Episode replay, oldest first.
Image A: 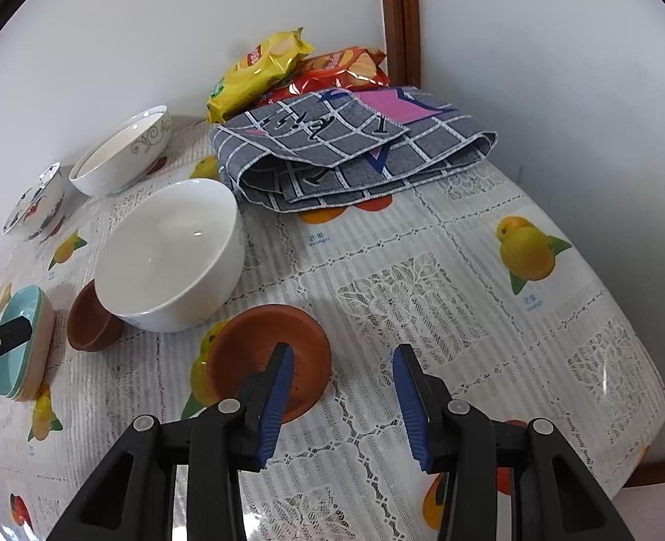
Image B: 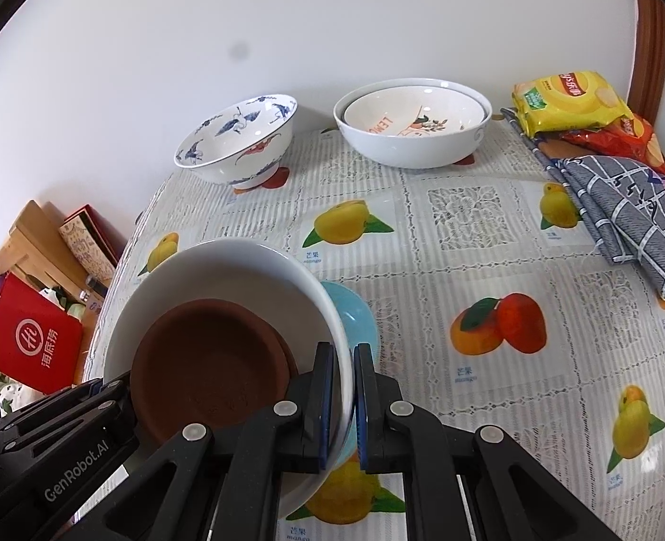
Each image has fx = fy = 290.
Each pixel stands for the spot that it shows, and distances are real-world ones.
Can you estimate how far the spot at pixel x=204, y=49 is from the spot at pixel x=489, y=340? Somewhere around 52 cm.
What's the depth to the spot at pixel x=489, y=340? It's about 20 cm away.
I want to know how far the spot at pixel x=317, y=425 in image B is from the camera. The camera is 7 cm from the spot at pixel x=317, y=425 in image B.
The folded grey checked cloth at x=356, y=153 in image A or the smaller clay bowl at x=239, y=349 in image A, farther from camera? That's the folded grey checked cloth.
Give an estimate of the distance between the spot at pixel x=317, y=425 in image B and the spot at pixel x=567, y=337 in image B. About 22 cm.
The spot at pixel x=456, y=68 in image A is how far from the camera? Depth: 38 cm.
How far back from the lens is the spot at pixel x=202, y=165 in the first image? Its depth is about 32 cm.
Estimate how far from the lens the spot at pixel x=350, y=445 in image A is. Roughly 14 cm from the viewpoint.
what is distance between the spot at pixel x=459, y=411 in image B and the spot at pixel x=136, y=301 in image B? About 21 cm apart.
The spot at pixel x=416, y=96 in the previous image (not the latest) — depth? I'd say 29 cm.
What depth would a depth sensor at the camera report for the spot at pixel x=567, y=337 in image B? 18 cm.
